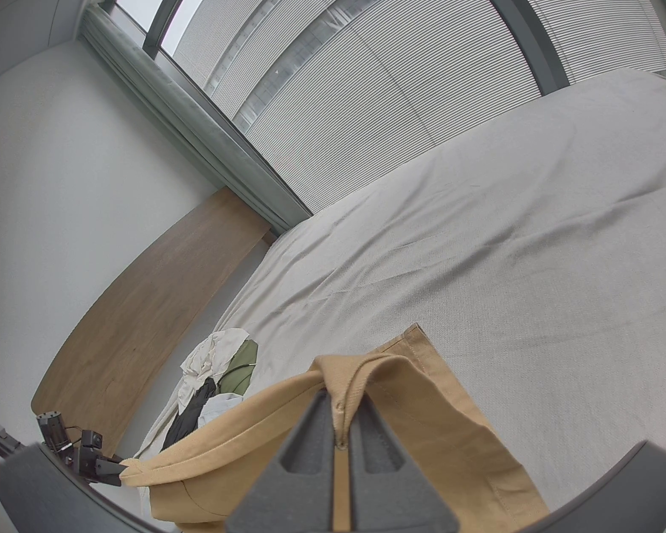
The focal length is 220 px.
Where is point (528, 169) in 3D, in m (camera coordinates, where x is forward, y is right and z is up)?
(0.302, 0.363, 0.185)

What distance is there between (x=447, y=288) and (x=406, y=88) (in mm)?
908

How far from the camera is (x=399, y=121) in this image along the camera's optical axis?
83.3 cm

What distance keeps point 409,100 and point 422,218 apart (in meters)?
0.692

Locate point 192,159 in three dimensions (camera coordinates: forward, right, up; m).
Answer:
(1.124, -0.855, 0.653)

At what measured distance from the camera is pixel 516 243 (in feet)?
0.759

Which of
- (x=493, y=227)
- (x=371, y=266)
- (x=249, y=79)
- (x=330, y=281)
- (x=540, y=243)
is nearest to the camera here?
(x=540, y=243)

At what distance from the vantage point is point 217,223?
1126 millimetres

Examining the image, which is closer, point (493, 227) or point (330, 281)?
point (493, 227)

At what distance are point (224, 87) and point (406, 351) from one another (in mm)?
1486

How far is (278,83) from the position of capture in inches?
34.82

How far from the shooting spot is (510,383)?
0.467ft

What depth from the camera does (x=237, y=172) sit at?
1118mm

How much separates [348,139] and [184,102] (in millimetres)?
902

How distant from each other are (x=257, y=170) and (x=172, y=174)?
517 millimetres

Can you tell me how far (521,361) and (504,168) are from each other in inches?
15.80

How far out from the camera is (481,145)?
50.3 cm

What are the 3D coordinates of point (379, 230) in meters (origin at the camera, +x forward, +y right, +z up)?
(0.506, 0.109, 0.084)

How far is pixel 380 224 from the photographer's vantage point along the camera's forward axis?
55.2 centimetres

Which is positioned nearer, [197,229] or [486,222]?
[486,222]

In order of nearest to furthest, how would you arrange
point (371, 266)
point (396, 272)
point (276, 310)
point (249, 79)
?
point (396, 272)
point (371, 266)
point (276, 310)
point (249, 79)

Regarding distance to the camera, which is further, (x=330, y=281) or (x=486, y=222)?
(x=330, y=281)

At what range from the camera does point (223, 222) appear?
115.1cm
